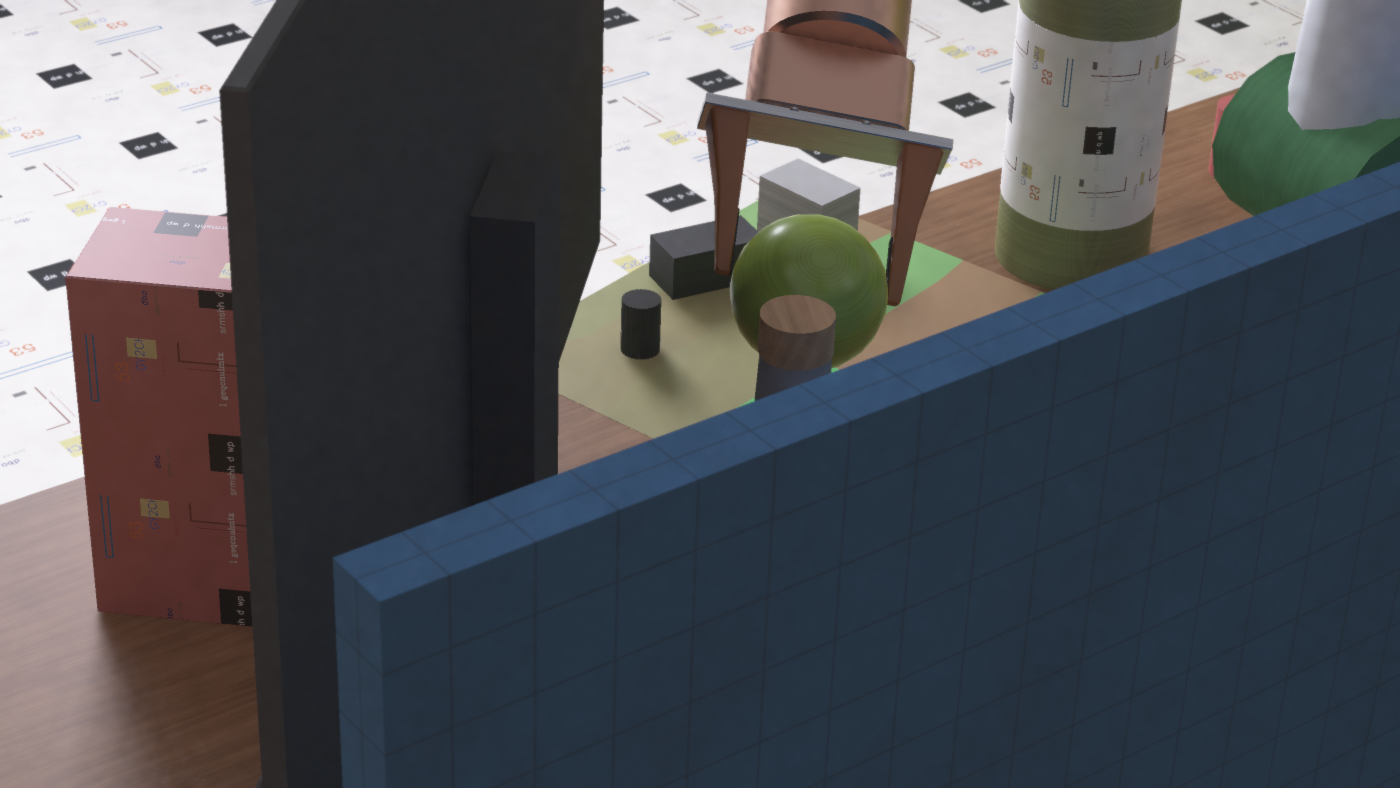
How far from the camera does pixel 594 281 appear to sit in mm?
3451

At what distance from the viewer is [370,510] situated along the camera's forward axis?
3.172 ft

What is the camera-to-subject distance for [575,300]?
4.593 ft

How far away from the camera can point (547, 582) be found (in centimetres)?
65.4

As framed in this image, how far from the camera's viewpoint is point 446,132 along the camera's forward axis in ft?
3.393

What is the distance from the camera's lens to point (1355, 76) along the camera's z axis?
1.370 meters

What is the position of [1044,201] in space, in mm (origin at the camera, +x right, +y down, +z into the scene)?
(191, -107, 1597)

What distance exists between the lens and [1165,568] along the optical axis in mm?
804

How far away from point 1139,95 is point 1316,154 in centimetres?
19.0

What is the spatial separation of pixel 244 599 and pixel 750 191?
2.381 meters

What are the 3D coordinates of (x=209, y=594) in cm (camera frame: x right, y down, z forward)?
(-22.6, 9.2, 132.2)

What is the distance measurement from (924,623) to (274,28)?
0.242 metres

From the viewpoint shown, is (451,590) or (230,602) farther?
(230,602)

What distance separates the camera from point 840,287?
1.256 m

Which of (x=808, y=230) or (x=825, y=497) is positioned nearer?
(x=825, y=497)

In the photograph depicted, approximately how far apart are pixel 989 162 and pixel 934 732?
9.910 feet

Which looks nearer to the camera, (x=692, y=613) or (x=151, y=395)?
(x=692, y=613)
